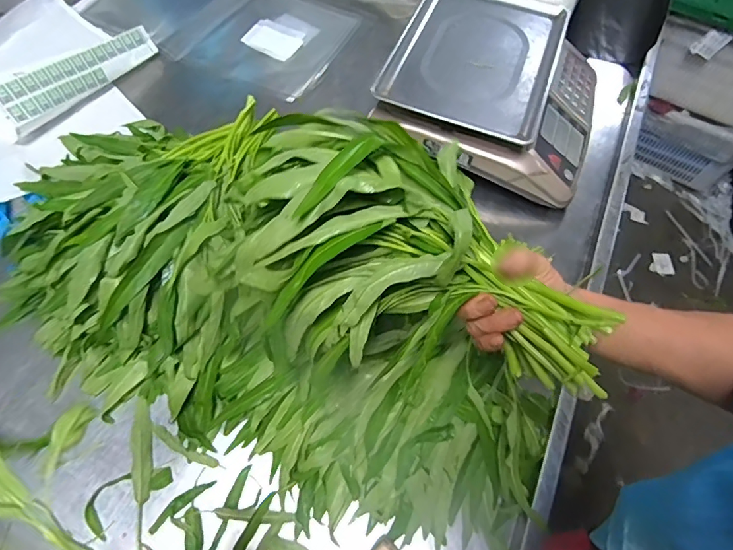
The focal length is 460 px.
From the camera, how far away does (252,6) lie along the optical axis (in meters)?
0.911

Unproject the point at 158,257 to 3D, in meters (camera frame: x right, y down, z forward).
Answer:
(-0.233, -0.020, 0.532)

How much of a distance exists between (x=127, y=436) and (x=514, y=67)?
735mm

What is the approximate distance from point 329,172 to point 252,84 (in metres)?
0.563

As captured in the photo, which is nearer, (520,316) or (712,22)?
(520,316)

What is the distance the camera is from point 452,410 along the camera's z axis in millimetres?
512

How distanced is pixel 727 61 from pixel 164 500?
1.754 metres

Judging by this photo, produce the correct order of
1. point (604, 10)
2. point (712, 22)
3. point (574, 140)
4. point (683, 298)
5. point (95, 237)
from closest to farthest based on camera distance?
point (95, 237) < point (574, 140) < point (604, 10) < point (712, 22) < point (683, 298)

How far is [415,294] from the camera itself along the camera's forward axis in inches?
14.89

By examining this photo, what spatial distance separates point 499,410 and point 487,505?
0.104 metres

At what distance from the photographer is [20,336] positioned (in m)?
0.619

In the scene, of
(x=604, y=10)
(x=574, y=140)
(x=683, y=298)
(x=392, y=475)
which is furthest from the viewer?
(x=683, y=298)

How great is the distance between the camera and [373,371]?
0.532 metres

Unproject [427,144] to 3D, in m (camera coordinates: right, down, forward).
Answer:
(0.094, -0.197, 0.693)

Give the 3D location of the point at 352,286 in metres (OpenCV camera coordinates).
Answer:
(-0.010, 0.009, 0.353)

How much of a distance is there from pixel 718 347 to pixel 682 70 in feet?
4.788

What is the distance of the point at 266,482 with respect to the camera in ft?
1.748

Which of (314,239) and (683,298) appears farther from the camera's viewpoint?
(683,298)

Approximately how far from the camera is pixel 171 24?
0.905 meters

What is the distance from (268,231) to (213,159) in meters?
0.286

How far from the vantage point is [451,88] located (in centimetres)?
67.6

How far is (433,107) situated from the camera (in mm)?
650

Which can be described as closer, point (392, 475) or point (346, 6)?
point (392, 475)
